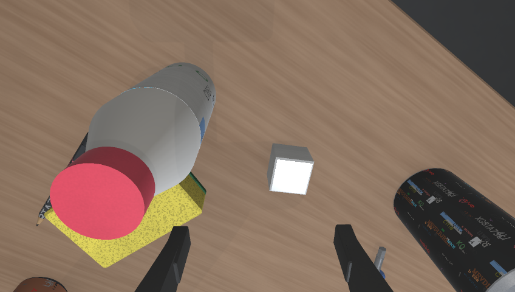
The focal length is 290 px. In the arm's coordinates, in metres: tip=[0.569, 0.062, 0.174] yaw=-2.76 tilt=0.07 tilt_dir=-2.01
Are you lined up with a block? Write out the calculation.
Block: at (289, 169)
Going straight down, the gripper lands at: (253, 132)
Offset right in the image ≈ 0.028 m
Offset up in the image ≈ -0.021 m
Image right, in the arm's axes = (cos(yaw), sin(yaw)) = (cos(-2.76), sin(-2.76)) = (-0.928, -0.372)
Image up, in the arm's axes = (-sin(yaw), cos(yaw)) = (0.372, -0.928)
Move = offset right × image right + offset up × image up = 0.028 × (-0.928, -0.372) + (-0.021) × (0.372, -0.928) = (-0.034, 0.009) m
New position = tip + move = (0.569, 0.062) + (-0.034, 0.009) = (0.535, 0.071) m
Length of the move = √((-0.034)² + 0.009²) = 0.035 m
Lined up (within 0.02 m)? 0.035 ≥ 0.02, so no
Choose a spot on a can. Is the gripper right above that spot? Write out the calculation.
Can: at (459, 230)
Going straight down, the gripper lands at: (253, 132)
Offset right in the image ≈ 0.145 m
Offset up in the image ≈ -0.050 m
Image right, in the arm's axes = (cos(yaw), sin(yaw)) = (cos(-2.76), sin(-2.76)) = (-0.928, -0.372)
Image up, in the arm's axes = (-sin(yaw), cos(yaw)) = (0.372, -0.928)
Move = offset right × image right + offset up × image up = 0.145 × (-0.928, -0.372) + (-0.050) × (0.372, -0.928) = (-0.153, -0.008) m
New position = tip + move = (0.569, 0.062) + (-0.153, -0.008) = (0.416, 0.054) m
Length of the move = √((-0.153)² + (-0.008)²) = 0.153 m
Lined up (within 0.02 m)? 0.153 ≥ 0.02, so no
